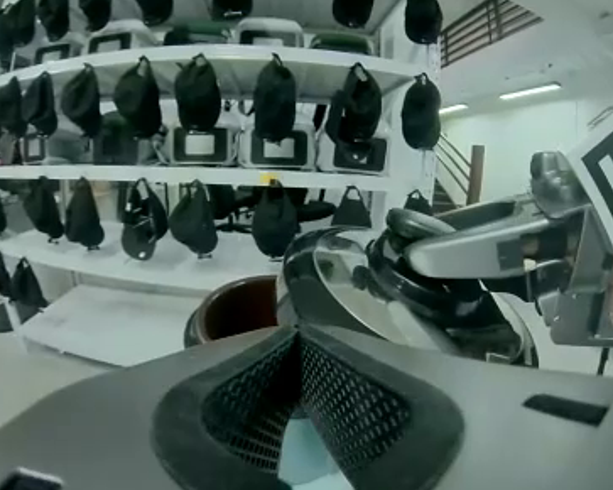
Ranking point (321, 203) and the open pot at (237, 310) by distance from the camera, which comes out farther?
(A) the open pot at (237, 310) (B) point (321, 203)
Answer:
(B)
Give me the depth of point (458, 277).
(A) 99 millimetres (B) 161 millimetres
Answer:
(B)
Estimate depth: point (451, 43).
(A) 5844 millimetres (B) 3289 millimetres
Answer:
(B)
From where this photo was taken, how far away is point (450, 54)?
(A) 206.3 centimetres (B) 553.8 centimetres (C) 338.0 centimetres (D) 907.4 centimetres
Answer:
(C)
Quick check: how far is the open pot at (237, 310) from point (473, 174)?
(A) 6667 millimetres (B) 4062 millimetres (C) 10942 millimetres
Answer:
(B)
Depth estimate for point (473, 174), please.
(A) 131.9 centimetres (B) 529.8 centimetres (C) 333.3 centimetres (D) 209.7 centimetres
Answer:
(C)
